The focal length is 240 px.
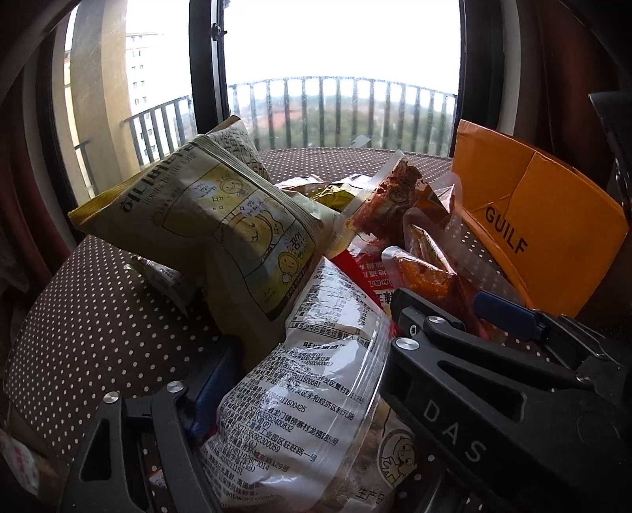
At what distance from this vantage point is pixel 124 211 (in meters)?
0.084

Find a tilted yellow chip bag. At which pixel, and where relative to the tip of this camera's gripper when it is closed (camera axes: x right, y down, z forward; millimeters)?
(221,220), offset (-40, -55, -38)

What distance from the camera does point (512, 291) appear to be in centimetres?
15.8

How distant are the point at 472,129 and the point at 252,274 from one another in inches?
9.83

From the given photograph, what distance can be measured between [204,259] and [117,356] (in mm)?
105

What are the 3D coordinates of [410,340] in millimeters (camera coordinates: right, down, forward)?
(28, 22, 72)

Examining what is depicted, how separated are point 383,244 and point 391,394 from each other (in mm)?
117

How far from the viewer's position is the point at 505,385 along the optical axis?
44 millimetres

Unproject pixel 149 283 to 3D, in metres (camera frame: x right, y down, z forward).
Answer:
(-0.142, 0.010, 0.166)

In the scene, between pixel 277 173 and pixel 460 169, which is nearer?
pixel 460 169

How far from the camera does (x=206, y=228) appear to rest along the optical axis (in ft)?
0.307

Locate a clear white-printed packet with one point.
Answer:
[300, 406]

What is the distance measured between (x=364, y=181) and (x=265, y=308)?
17.7 centimetres

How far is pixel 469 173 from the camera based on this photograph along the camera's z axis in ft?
0.699

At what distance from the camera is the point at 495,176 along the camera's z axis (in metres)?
0.173

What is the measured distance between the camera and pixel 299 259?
0.118 meters

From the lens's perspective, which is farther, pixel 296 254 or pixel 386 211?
pixel 386 211

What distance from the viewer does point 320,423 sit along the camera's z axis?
0.198 feet

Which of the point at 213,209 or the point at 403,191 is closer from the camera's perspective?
the point at 213,209
